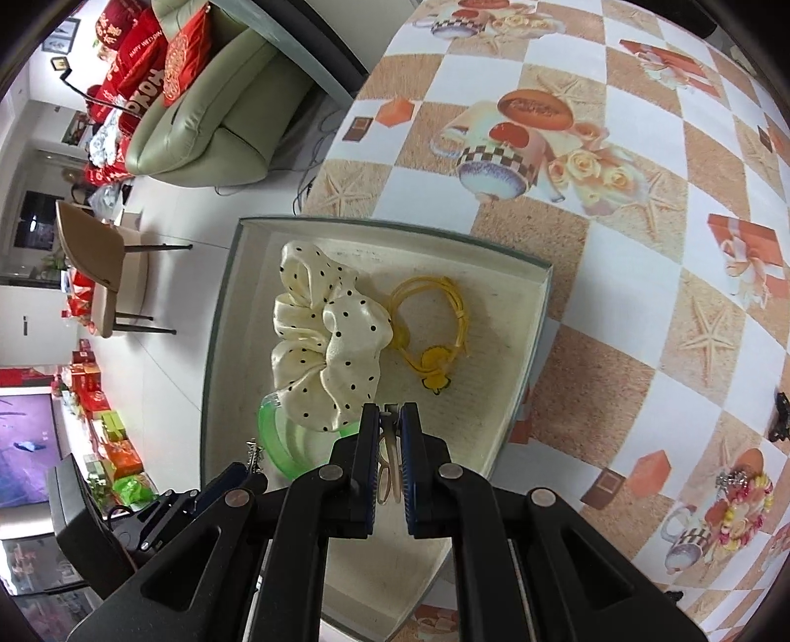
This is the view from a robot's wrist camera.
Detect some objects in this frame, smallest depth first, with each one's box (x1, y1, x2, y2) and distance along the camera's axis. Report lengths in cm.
1. yellow hair tie: [387, 276, 469, 395], 16.2 cm
2. white tray: [201, 217, 552, 641], 18.1 cm
3. green bracelet: [258, 401, 359, 481], 19.5 cm

